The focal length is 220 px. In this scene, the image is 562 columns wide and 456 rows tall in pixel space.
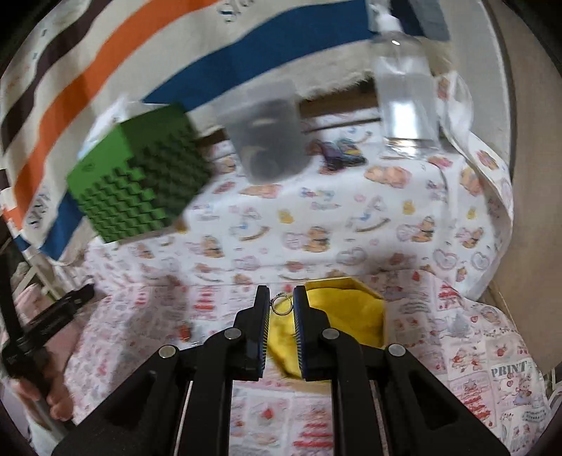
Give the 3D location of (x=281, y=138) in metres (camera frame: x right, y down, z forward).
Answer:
(0.000, -0.101, 0.205)

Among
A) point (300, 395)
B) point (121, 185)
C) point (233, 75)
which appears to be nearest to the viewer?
point (300, 395)

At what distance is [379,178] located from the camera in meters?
0.19

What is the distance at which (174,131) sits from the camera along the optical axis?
0.24 metres

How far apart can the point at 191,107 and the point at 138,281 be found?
1.115 ft

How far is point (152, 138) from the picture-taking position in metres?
0.20

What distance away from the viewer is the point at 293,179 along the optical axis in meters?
0.22

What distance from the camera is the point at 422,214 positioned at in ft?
0.67

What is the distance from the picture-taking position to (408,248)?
0.765ft

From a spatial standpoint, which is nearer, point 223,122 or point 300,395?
point 300,395

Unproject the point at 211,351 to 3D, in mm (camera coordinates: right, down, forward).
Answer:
(-24, 40, 65)

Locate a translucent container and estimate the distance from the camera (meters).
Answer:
[266, 137], 0.202 meters

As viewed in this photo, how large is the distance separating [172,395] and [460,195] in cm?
28.6

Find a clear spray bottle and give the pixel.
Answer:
(403, 91)

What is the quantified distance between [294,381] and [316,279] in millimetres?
153

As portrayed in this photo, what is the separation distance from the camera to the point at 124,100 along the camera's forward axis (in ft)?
0.57

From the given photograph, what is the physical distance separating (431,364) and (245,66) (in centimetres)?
41.0

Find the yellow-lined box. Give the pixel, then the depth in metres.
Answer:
(351,282), 0.221 metres

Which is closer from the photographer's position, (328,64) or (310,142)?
(328,64)

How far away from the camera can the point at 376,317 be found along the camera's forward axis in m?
0.18

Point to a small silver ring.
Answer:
(281, 306)
